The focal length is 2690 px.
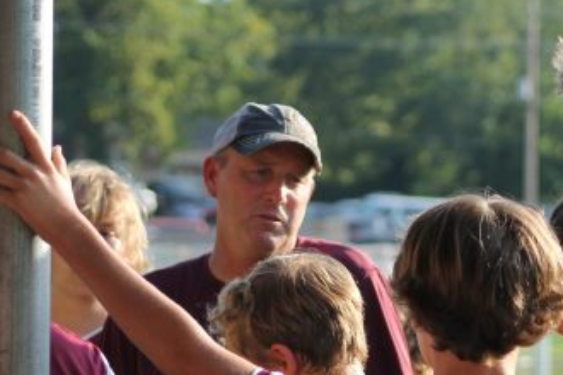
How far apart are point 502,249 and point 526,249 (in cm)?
5

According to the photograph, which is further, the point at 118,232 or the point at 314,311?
the point at 118,232

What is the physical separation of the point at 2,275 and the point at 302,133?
3789 mm

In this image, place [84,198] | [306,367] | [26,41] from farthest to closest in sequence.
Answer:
1. [84,198]
2. [306,367]
3. [26,41]

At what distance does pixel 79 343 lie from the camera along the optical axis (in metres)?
5.15

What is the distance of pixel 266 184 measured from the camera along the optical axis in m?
8.03

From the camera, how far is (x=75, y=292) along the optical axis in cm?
904

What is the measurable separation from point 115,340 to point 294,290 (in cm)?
233

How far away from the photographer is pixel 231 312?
211 inches

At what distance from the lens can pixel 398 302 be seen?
497 cm

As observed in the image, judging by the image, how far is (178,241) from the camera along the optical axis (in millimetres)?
77748

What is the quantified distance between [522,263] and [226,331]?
0.84 metres

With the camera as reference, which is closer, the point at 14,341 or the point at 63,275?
the point at 14,341

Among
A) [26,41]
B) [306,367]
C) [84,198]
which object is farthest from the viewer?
[84,198]

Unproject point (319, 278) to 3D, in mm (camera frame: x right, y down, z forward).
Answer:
(75, 179, 5280)

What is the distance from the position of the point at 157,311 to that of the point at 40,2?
609 mm

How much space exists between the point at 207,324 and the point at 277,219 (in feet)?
1.52

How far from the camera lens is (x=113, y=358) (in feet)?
24.5

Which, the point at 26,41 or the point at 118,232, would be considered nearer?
the point at 26,41

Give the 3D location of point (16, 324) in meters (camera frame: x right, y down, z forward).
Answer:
(-0.43, 0.22, 4.34)

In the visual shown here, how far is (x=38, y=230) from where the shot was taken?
4.38m

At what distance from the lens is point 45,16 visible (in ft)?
14.4

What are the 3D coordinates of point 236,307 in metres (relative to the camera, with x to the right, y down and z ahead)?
(-0.09, 0.24, 5.33)
